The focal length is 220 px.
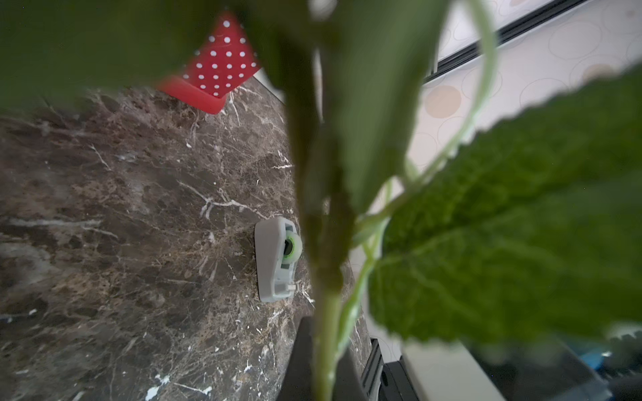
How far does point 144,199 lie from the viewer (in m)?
0.234

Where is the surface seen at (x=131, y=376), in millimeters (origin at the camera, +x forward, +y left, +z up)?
(182, 151, -134)

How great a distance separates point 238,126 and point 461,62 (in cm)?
70.3

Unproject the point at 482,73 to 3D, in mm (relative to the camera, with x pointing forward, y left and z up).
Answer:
(686, -502, 364)

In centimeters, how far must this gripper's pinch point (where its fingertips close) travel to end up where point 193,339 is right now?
20.7

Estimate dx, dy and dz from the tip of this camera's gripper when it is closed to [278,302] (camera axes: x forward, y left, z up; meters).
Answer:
(0.272, 0.064, -0.105)

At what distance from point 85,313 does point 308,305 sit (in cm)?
33.6

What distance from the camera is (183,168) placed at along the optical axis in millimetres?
286

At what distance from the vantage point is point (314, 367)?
0.220ft

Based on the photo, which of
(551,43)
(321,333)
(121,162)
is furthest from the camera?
(551,43)

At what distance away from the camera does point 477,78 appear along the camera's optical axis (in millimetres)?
693

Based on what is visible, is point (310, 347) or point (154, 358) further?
point (154, 358)

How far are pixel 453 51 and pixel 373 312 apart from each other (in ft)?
2.819

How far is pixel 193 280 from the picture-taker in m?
0.253

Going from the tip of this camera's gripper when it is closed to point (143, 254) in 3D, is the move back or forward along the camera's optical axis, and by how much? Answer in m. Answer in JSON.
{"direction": "forward", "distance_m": 0.122}

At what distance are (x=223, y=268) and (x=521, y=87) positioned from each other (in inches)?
34.59

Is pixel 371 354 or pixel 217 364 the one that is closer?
pixel 217 364

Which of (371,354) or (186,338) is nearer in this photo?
(186,338)

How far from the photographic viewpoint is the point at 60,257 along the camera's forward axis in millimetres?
167

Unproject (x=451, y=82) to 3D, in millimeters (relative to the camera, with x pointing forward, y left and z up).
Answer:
(723, -431, 355)

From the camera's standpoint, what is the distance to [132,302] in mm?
198

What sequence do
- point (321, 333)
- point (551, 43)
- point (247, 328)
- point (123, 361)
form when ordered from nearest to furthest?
1. point (321, 333)
2. point (123, 361)
3. point (247, 328)
4. point (551, 43)

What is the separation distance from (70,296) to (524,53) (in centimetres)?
102.4

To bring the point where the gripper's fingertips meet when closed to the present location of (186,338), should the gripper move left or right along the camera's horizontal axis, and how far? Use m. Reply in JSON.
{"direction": "left", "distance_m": 0.133}

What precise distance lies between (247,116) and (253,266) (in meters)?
0.284

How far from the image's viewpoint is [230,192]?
0.349 metres

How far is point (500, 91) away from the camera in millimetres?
664
